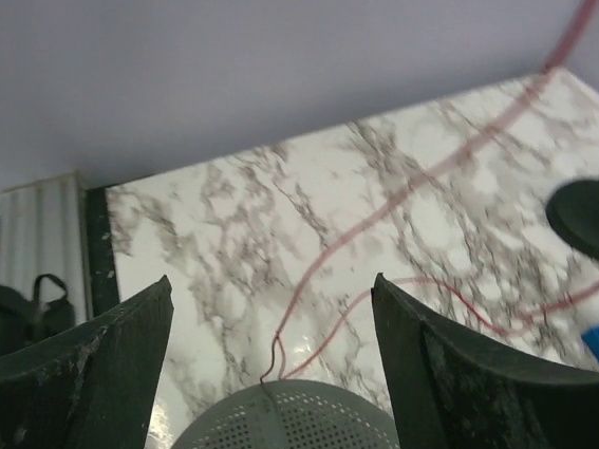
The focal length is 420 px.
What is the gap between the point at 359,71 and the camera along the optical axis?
57.7 cm

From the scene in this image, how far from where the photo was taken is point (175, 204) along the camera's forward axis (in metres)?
0.502

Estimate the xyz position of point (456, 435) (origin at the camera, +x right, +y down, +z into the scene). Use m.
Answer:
(0.030, 0.040, 0.077)

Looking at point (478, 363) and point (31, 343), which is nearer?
point (478, 363)

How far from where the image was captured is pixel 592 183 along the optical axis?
1.601 feet

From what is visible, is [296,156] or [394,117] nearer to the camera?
[296,156]

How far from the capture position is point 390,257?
1.476ft

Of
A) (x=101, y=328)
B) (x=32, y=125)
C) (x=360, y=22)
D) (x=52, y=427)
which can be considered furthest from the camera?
(x=360, y=22)

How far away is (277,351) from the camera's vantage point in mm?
386

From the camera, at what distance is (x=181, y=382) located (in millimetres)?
368

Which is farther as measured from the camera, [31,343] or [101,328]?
[31,343]

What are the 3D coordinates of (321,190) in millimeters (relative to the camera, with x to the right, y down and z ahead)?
(27, -41, 511)

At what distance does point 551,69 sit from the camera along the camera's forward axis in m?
0.674

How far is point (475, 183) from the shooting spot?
51.5cm

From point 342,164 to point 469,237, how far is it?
17.8 centimetres

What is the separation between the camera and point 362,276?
1.427 feet

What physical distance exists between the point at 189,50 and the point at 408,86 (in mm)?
326

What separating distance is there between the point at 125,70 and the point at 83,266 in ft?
0.738

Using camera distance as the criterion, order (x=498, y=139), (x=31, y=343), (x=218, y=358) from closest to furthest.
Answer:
(x=31, y=343)
(x=218, y=358)
(x=498, y=139)

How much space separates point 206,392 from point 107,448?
290 millimetres

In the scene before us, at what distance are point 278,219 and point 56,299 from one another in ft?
0.820

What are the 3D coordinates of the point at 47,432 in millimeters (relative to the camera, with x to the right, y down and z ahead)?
(-44, 37, 70)

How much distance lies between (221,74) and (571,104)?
0.497 m
